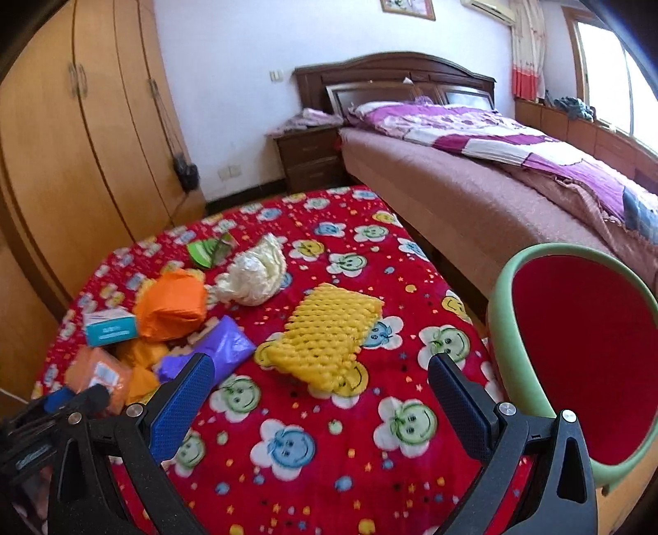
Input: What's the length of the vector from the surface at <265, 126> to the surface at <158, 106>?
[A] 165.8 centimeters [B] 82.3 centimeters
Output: B
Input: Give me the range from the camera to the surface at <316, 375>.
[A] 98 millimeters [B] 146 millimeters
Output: B
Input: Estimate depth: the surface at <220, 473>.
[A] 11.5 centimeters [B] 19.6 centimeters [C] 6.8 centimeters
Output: A
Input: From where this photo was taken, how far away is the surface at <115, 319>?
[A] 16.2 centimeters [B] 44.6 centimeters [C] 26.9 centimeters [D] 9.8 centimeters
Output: A
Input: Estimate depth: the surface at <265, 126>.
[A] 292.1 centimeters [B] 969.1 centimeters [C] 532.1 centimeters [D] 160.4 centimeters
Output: D
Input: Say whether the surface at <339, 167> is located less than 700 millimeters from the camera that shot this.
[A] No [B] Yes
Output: A
